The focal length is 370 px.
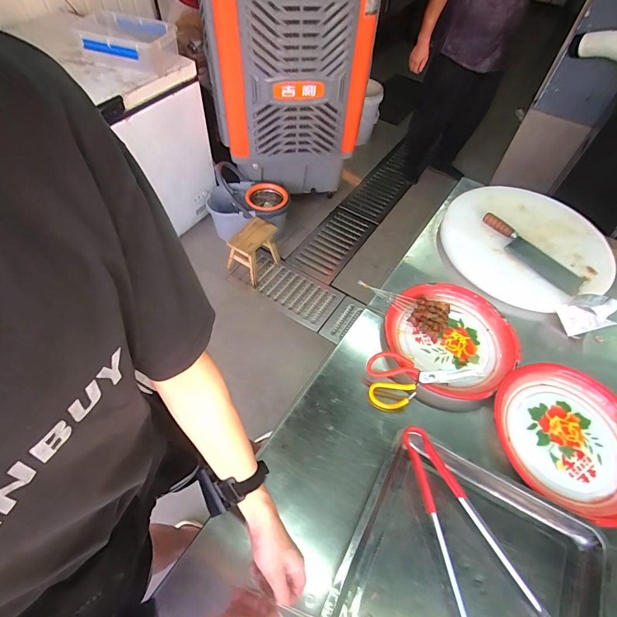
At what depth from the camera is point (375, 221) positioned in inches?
88.41

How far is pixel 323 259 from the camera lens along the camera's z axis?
2070 millimetres

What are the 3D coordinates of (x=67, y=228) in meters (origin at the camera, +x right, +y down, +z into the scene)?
(-0.148, -0.049, 0.225)

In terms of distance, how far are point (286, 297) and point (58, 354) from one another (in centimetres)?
167.2

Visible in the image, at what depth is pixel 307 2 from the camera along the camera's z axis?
1370 mm

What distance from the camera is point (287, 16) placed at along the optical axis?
4.533 feet

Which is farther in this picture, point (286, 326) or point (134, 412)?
point (286, 326)

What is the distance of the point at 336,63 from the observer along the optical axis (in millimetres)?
1551

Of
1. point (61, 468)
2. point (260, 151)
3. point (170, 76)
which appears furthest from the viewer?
point (260, 151)

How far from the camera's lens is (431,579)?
0.615 m

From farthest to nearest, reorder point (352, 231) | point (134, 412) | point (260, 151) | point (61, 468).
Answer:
point (352, 231) → point (260, 151) → point (134, 412) → point (61, 468)

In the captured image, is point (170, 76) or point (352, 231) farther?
point (352, 231)

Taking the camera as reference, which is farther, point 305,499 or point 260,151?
point 260,151

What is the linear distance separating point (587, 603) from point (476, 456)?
0.848 ft

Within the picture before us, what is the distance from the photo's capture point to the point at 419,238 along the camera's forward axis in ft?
3.610

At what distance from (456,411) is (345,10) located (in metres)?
1.489

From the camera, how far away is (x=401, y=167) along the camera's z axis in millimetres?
2519

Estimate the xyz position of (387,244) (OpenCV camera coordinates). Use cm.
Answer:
(44.9, -36.5, 209.2)

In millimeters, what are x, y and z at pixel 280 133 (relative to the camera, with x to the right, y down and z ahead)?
(-137, -845, 1770)

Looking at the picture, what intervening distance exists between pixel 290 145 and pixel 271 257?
57.6 cm

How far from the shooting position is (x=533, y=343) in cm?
94.9

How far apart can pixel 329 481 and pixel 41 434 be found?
54.8 centimetres

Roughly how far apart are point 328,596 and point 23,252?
0.650m
